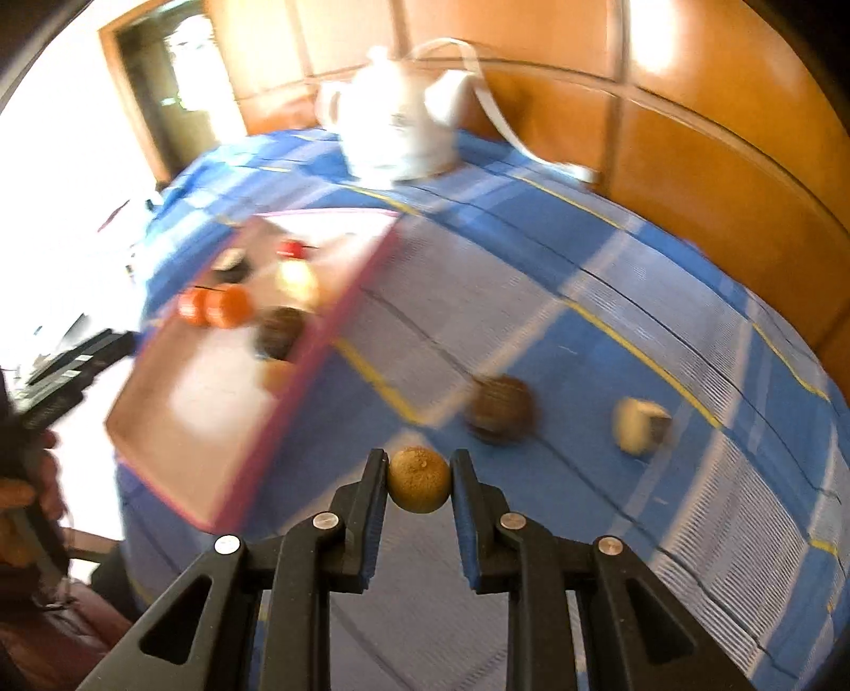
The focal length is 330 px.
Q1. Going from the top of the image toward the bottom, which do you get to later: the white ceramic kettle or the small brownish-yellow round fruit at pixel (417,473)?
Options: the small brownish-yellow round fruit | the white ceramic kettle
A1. the small brownish-yellow round fruit

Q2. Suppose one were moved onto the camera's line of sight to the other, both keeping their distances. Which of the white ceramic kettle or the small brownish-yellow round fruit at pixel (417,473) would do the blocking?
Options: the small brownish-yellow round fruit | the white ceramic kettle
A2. the small brownish-yellow round fruit

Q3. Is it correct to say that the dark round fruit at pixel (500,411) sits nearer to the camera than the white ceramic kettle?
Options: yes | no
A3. yes

